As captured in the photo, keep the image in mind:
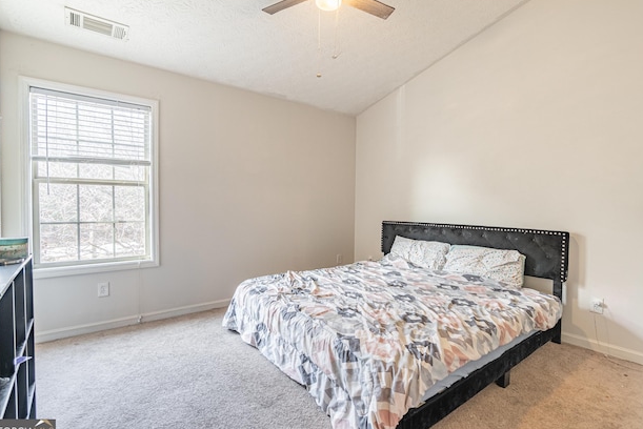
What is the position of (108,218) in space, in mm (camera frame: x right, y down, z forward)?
(-2100, 39, 3038)

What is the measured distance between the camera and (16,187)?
259 centimetres

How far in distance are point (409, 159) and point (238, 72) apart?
7.78 ft

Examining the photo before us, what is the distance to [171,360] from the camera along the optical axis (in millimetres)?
2408

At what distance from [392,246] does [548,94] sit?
2.32 m

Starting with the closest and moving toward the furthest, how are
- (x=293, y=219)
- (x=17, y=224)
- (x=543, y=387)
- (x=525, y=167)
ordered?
(x=543, y=387)
(x=17, y=224)
(x=525, y=167)
(x=293, y=219)

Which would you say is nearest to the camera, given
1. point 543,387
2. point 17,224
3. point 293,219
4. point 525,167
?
point 543,387

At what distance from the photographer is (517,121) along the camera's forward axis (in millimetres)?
3090

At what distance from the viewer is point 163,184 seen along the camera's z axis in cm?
322

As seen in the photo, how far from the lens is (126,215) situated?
3.14 meters

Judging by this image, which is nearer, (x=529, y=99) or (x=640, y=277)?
(x=640, y=277)

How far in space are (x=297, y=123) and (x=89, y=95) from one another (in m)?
2.25

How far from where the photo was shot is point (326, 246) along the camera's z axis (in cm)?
455

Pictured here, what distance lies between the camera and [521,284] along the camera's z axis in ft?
9.19

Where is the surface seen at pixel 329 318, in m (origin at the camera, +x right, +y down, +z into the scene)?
(0.06, 0.68, 1.98)

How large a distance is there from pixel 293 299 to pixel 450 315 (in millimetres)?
1128

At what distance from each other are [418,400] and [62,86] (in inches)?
143

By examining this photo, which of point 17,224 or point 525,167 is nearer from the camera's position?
point 17,224

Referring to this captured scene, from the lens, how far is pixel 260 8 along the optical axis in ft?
8.38

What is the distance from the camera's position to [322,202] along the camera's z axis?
4.48m

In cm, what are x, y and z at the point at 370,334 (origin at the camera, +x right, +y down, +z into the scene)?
(28, 68, 171)

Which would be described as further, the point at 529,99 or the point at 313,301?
the point at 529,99

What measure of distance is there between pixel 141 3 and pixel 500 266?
3.79 metres
